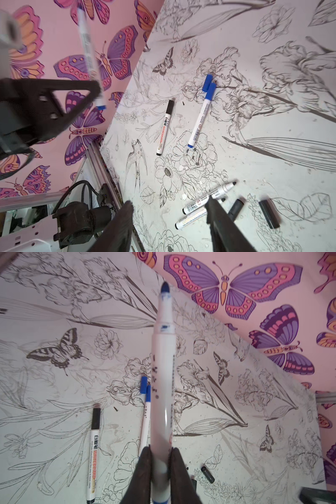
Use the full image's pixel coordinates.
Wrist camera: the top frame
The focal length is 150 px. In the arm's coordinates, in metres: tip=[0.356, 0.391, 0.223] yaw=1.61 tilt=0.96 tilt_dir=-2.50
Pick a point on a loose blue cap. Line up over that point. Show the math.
Loose blue cap: pixel (207, 81)
Going straight down, the gripper lands at: (244, 183)
Error right in the picture ≈ -0.042 m
Error up in the picture ≈ 0.194 m
Picture right, in the arm's axes = (cos(yaw), sin(yaw)) = (cos(1.61), sin(1.61)) = (-0.039, 0.999)
Picture up, in the arm's axes = (-sin(yaw), cos(yaw)) = (-0.999, -0.039)
Move = error right × picture right + error up × picture up = -0.042 × (-0.039, 0.999) + 0.194 × (-0.999, -0.039) = (-0.192, -0.050) m
New position = tip + move = (0.356, 0.391) + (-0.192, -0.050) = (0.164, 0.341) m
Distance to move = √((-0.192)² + (-0.050)²) = 0.198 m
Lined up to begin with (within 0.02 m)? 0.198 ≥ 0.02, so no
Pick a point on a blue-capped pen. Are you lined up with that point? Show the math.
Blue-capped pen: pixel (201, 118)
Going straight down, the gripper lands at: (244, 183)
Error right in the picture ≈ -0.064 m
Error up in the picture ≈ 0.122 m
Picture right, in the arm's axes = (cos(yaw), sin(yaw)) = (cos(1.61), sin(1.61)) = (-0.039, 0.999)
Picture up, in the arm's axes = (-sin(yaw), cos(yaw)) = (-0.999, -0.039)
Move = error right × picture right + error up × picture up = -0.064 × (-0.039, 0.999) + 0.122 × (-0.999, -0.039) = (-0.119, -0.069) m
New position = tip + move = (0.356, 0.391) + (-0.119, -0.069) = (0.237, 0.322) m
Distance to move = √((-0.119)² + (-0.069)²) = 0.138 m
Lined up (within 0.02 m)? 0.138 ≥ 0.02, so no
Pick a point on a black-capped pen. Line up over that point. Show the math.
Black-capped pen: pixel (164, 127)
Going straight down, the gripper lands at: (244, 183)
Error right in the picture ≈ -0.166 m
Error up in the picture ≈ 0.121 m
Picture right, in the arm's axes = (cos(yaw), sin(yaw)) = (cos(1.61), sin(1.61)) = (-0.039, 0.999)
Picture up, in the arm's axes = (-sin(yaw), cos(yaw)) = (-0.999, -0.039)
Move = error right × picture right + error up × picture up = -0.166 × (-0.039, 0.999) + 0.121 × (-0.999, -0.039) = (-0.114, -0.171) m
New position = tip + move = (0.356, 0.391) + (-0.114, -0.171) = (0.242, 0.220) m
Distance to move = √((-0.114)² + (-0.171)²) = 0.206 m
Lined up to begin with (within 0.02 m)? 0.206 ≥ 0.02, so no
